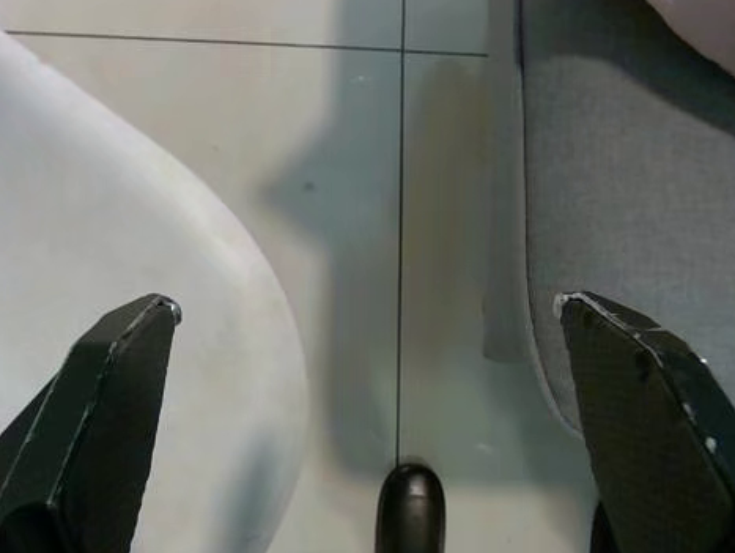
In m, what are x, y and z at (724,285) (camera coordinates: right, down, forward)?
(0.180, 0.004, 0.336)

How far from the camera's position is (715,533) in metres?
0.074

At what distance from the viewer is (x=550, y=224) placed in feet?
1.180

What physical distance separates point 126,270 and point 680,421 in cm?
19.9

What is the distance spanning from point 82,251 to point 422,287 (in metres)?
0.492

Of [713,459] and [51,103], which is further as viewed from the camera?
[51,103]

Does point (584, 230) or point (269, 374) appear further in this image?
point (584, 230)

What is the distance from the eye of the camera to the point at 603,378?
4.03 inches

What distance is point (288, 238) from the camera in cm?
69.0

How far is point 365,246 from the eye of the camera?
696 millimetres

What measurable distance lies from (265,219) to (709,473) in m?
0.638

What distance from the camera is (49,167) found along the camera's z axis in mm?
231

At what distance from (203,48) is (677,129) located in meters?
0.518

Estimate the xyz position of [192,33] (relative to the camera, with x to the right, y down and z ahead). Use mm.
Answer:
(-195, -271, 696)

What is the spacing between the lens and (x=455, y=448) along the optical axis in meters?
0.679

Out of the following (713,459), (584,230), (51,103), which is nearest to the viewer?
(713,459)

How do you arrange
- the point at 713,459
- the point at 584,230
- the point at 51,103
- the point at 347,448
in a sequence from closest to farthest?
the point at 713,459, the point at 51,103, the point at 584,230, the point at 347,448

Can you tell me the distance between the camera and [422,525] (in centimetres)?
63.7

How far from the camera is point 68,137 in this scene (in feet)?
0.740

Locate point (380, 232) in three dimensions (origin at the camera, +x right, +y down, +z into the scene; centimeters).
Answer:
(1.3, -4.8, 70.0)

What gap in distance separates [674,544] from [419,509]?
592 mm

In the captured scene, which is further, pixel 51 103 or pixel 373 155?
pixel 373 155

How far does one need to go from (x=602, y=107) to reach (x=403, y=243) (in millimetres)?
355
